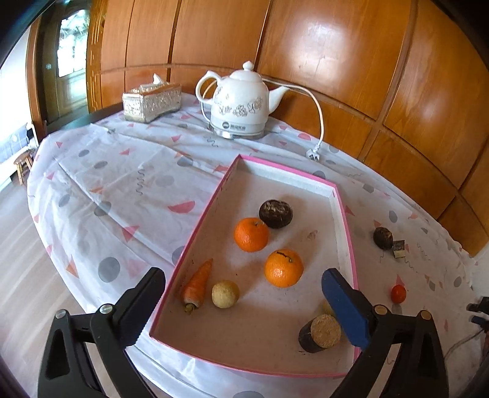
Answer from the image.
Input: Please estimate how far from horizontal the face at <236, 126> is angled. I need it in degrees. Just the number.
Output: 86
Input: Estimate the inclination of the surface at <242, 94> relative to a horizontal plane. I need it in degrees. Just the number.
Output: 63
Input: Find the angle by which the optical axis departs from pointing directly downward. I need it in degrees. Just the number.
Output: 49
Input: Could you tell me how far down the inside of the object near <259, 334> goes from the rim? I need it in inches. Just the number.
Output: 1.0
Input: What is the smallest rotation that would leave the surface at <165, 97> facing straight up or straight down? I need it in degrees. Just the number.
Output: 88
